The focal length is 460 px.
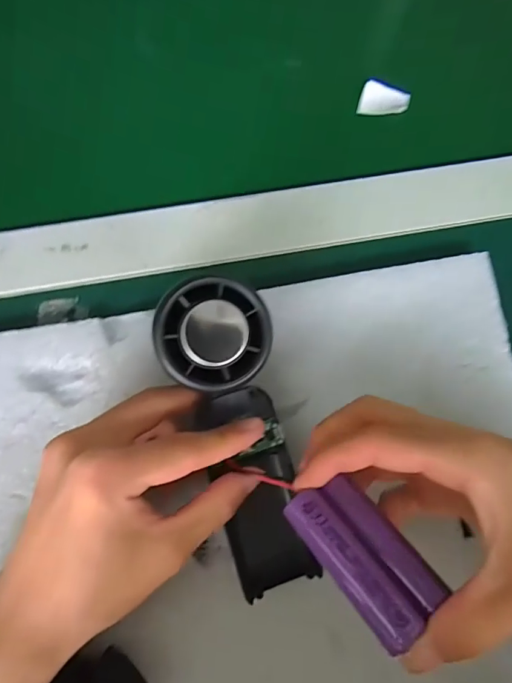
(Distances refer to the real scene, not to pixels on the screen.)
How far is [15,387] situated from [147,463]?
0.114 m

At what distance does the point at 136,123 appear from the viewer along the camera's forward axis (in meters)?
0.604

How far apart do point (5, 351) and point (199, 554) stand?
15.8 centimetres

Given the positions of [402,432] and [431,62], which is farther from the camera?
[431,62]

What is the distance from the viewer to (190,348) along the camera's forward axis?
0.211 m

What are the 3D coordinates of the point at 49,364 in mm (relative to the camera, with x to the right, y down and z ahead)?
(-118, 13, 265)

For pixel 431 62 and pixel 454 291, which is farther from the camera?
pixel 431 62

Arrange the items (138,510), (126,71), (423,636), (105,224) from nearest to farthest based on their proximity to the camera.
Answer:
(423,636), (138,510), (105,224), (126,71)

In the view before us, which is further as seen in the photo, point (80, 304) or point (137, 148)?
point (137, 148)

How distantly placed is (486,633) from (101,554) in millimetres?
145

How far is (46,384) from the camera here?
264mm

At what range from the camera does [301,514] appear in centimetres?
19.5

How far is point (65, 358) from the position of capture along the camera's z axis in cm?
26.5

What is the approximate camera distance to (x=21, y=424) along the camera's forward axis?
261mm

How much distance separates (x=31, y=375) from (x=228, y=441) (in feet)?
0.418

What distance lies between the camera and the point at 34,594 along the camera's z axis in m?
0.188

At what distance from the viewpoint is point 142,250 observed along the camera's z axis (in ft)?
0.950

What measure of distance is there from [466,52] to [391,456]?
348 millimetres

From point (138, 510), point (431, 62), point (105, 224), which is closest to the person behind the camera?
point (138, 510)

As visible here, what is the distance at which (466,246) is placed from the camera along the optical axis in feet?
0.939

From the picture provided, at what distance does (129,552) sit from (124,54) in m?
0.583

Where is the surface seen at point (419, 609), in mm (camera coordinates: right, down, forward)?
(62, 101, 175)

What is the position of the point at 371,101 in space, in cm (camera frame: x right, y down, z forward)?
(7.6, -15.7, 30.4)
